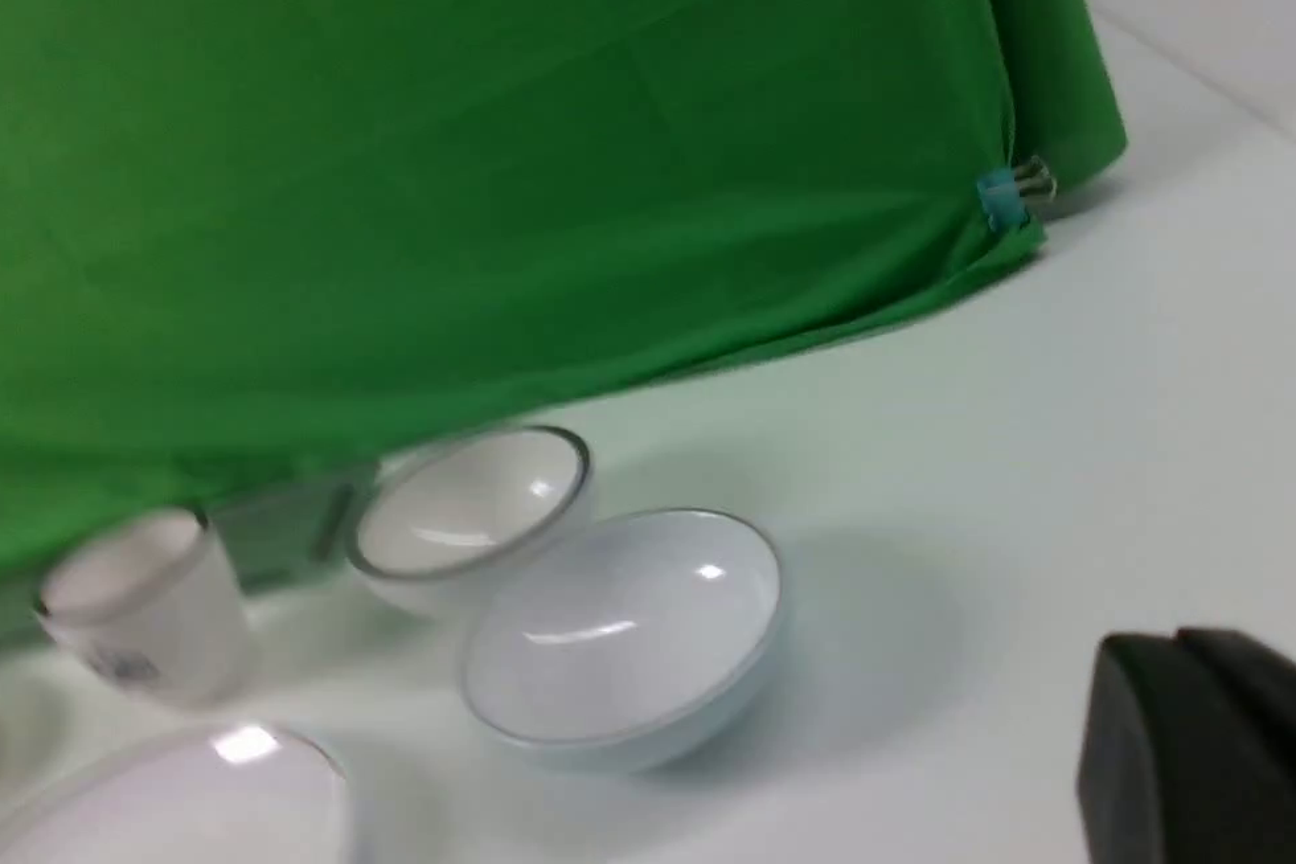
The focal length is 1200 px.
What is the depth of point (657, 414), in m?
0.661
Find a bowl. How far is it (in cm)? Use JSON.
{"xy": [622, 643], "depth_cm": 49.0}
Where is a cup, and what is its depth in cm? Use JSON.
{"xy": [139, 597], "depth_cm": 48.8}
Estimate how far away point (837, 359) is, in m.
0.658
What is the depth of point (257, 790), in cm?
46.5
